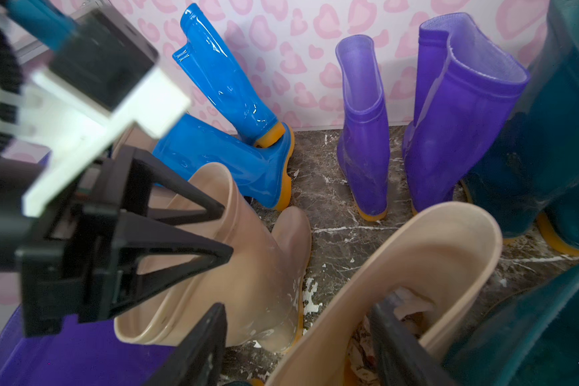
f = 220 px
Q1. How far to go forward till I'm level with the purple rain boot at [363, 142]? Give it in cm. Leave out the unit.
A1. 19.5

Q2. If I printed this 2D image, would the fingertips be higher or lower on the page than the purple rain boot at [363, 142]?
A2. lower

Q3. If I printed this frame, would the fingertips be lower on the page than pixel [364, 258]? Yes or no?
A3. yes

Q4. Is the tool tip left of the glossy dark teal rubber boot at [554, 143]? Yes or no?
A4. yes

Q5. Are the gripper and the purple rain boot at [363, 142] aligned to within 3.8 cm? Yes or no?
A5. no

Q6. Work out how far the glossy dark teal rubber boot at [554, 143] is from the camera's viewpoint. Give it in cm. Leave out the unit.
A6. 20.7

